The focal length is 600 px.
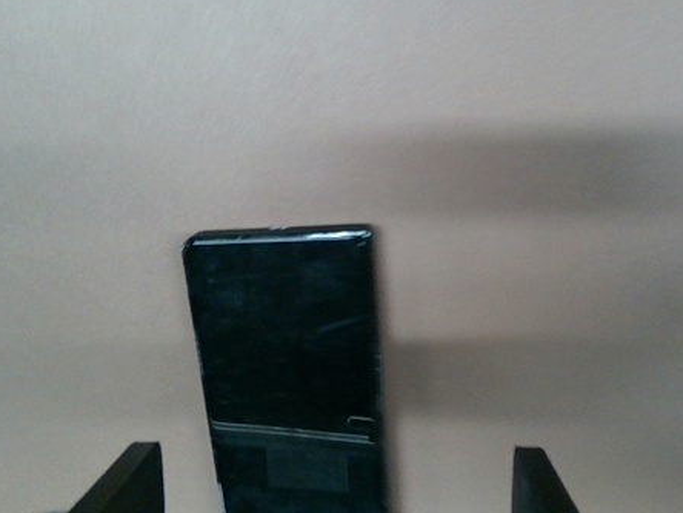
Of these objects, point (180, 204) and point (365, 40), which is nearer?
point (365, 40)

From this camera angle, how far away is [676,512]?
0.239m

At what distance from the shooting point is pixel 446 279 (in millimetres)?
223

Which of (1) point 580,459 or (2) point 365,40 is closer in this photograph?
(2) point 365,40

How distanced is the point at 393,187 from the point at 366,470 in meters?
0.116

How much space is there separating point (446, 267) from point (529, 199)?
0.128ft

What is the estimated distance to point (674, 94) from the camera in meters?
0.192

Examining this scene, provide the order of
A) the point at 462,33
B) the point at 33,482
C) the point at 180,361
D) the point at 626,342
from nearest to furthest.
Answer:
the point at 462,33 → the point at 626,342 → the point at 180,361 → the point at 33,482

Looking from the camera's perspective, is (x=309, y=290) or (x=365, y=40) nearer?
(x=365, y=40)

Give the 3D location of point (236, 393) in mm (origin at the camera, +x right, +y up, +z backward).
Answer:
(-42, -54, -241)

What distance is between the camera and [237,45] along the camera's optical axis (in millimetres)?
208

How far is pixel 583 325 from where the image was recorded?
0.725ft

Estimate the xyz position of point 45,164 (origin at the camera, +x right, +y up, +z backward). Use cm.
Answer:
(-11.2, 3.5, -23.2)

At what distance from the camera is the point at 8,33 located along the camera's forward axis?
219 mm

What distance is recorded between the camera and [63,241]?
241 mm

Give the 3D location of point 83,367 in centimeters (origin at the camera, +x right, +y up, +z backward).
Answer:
(-10.8, -4.6, -25.7)

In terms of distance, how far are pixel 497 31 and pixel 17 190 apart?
18.9 centimetres

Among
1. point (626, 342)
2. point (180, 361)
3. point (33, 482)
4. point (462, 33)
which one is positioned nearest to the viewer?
point (462, 33)

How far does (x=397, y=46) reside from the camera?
0.659 feet

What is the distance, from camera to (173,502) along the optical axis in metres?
0.273

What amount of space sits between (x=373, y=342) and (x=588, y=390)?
0.286 feet

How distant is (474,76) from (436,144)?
2.6cm

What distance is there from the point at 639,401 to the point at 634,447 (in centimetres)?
2.1
